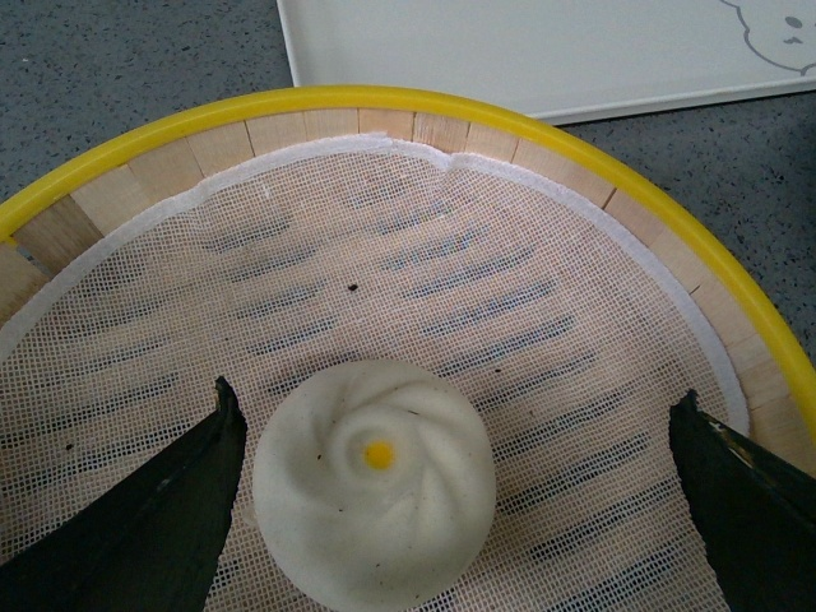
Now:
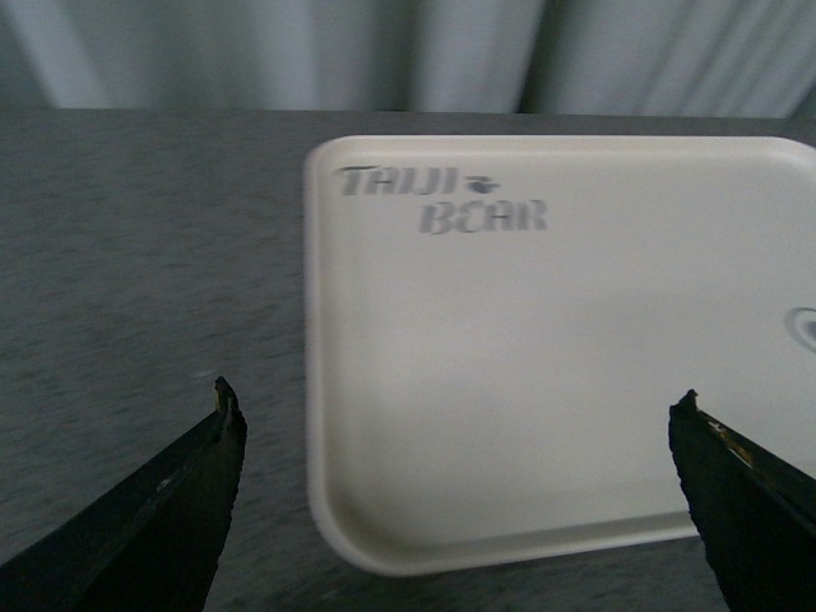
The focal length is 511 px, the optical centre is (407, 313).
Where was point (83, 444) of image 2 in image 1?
[89, 96]
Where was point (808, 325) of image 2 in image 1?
out of view
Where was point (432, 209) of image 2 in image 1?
out of view
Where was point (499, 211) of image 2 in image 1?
out of view
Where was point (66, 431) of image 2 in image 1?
[71, 89]
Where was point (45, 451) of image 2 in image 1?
[56, 103]
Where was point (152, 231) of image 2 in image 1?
out of view
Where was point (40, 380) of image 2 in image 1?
[33, 57]
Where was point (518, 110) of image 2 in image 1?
out of view
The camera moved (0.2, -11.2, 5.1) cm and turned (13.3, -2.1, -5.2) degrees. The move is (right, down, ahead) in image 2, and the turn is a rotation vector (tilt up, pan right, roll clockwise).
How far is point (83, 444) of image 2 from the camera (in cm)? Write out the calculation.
In image 1: (89, 96)
Lens distortion: small
Without the rotation = (89, 96) rotated by (-13.3, 2.1, 5.2) degrees = (149, 204)
Shift in y = 204 - 444 = -240 px
Pixels from centre = 204 - 313 = -109 px
Depth = (focal length · move down - pixels from centre · move ahead) / shift = (511 · (-11.2) - (-109) · 5.1) / (-240) = (-5723.2 - (-555.9)) / (-240) = -5167.3 / (-240) = 21.5 cm
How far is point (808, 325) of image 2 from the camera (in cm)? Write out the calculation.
In image 1: out of view, so can't triangulate
Depth ≈ 28.8 cm
